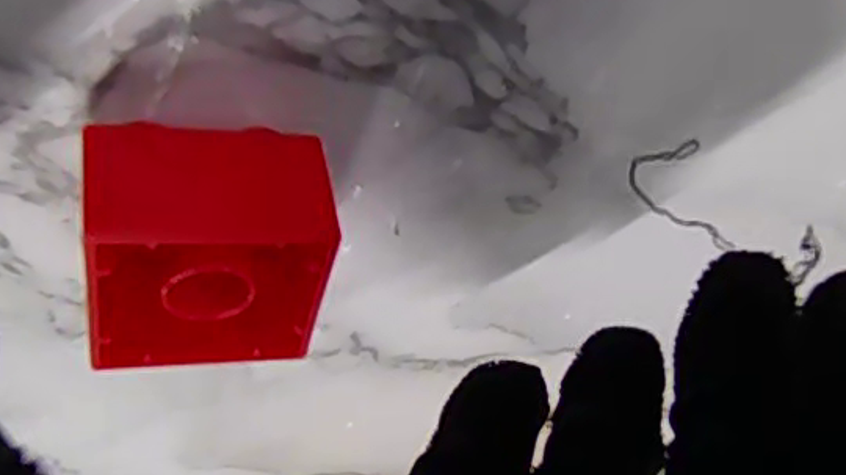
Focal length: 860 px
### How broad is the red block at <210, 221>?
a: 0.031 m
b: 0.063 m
a

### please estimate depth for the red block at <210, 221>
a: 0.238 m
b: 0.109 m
b

